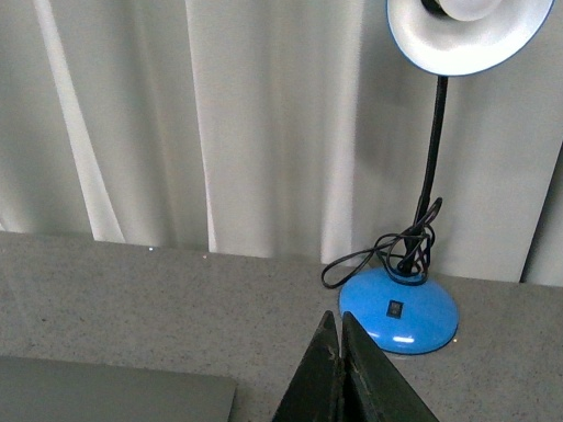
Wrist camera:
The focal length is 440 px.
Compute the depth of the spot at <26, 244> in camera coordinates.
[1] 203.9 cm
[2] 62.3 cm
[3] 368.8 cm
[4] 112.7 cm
[2] 62.3 cm
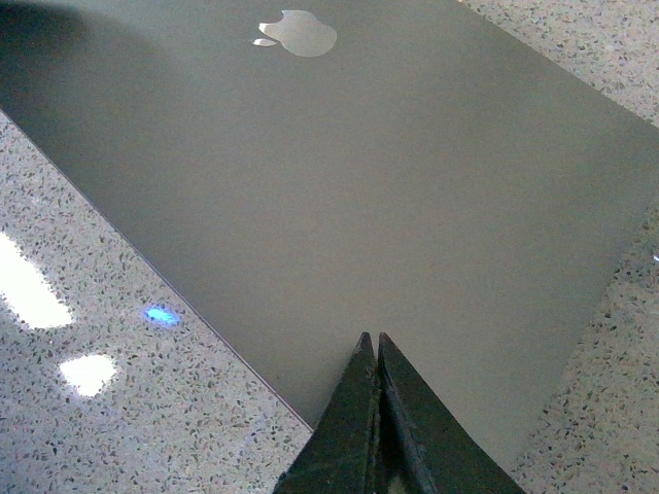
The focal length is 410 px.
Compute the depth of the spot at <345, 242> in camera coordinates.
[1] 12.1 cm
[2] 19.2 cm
[1] 12.1 cm
